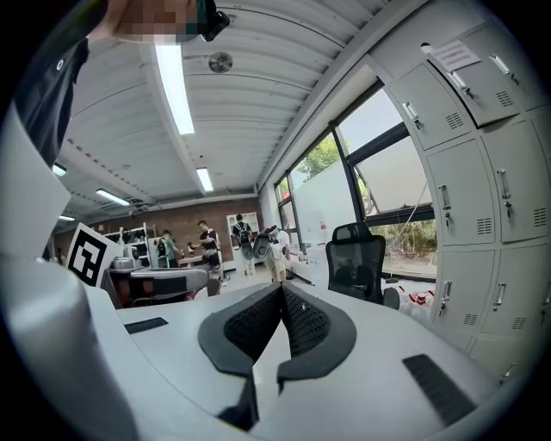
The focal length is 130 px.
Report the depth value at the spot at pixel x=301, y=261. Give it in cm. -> The camera is 264.9 cm from the spot at pixel x=301, y=261.
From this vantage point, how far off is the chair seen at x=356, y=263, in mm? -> Depth: 928 mm.
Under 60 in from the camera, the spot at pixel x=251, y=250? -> No.
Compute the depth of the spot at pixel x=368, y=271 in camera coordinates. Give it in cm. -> Maybe 83.9 cm.
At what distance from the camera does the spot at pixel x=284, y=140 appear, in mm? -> About 2189 mm from the camera.
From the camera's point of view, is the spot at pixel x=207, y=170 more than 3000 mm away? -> No.
